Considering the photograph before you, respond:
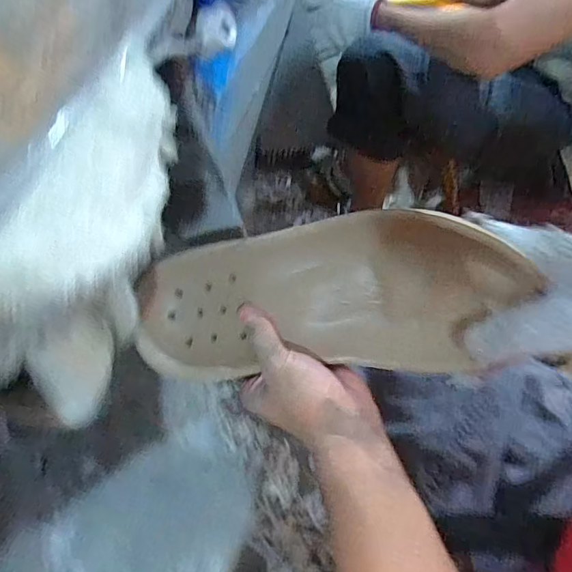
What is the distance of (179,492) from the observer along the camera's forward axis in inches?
23.30

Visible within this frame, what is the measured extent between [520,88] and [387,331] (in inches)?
22.20

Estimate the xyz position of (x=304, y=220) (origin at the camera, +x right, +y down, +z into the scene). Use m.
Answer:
(0.058, -0.208, 1.461)

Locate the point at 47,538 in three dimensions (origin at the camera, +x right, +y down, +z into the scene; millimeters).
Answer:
(-269, 284, 516)

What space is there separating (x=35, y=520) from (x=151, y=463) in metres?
0.14

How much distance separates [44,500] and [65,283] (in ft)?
1.60

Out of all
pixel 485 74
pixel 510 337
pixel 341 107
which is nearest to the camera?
pixel 510 337

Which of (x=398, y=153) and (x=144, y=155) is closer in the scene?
(x=144, y=155)

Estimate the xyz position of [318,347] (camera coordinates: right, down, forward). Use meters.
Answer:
(0.025, 0.048, 0.359)

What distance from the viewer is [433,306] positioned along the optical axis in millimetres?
333

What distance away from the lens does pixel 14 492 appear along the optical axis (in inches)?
20.53

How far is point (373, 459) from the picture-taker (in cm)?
29.9

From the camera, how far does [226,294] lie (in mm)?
379

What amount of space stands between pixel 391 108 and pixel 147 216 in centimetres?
65.8

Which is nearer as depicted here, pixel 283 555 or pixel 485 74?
pixel 485 74

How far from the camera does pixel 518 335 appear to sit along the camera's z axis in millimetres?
275

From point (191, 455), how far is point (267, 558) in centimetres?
38.6

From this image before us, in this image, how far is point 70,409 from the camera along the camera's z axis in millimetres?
284

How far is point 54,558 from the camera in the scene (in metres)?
0.50

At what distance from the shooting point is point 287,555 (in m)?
0.87

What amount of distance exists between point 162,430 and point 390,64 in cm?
62.1

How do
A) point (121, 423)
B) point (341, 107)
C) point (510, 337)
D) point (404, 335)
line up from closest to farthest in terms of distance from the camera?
point (510, 337) < point (404, 335) < point (121, 423) < point (341, 107)

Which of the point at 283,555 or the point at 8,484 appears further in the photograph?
the point at 283,555
